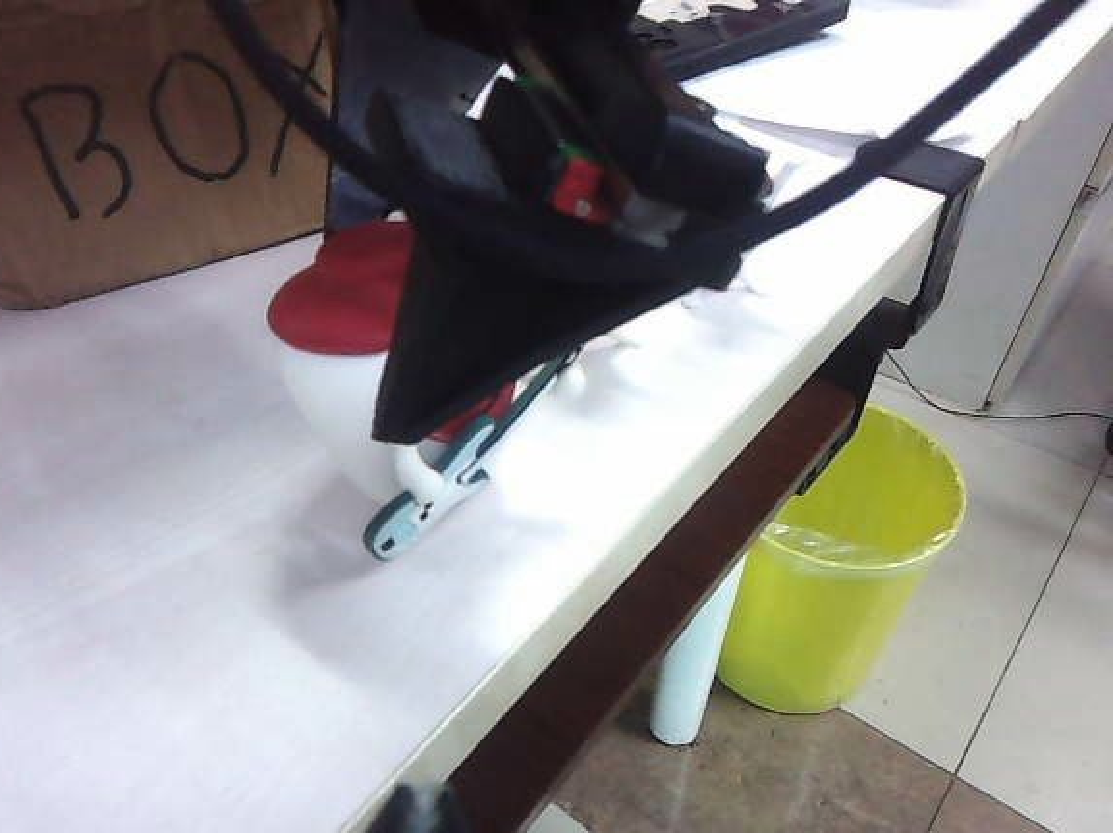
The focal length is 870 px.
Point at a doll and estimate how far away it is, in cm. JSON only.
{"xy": [330, 375], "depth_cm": 21.1}
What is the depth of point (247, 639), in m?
0.222
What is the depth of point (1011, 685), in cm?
98.4
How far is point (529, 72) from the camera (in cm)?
13.0
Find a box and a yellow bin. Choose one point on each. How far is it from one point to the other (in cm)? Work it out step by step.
Box: at (91, 157), depth: about 31.4 cm
Yellow bin: at (834, 558), depth: about 86.6 cm
Offset across the image: about 50.9 cm
Depth offset = 86.6 - 31.4 = 55.2 cm
Total distance = sqrt(offset across the image^2 + depth offset^2) = sqrt(50.9^2 + 55.2^2) = 75.1 cm
